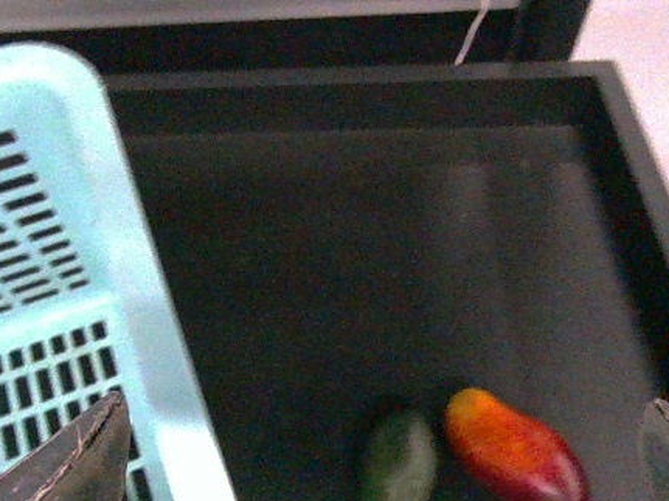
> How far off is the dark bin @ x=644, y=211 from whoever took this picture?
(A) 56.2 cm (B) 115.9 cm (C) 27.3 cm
(A)
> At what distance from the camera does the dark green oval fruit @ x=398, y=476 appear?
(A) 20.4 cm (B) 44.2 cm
(B)
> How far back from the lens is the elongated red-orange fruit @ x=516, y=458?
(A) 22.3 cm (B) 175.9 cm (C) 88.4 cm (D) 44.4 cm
(D)
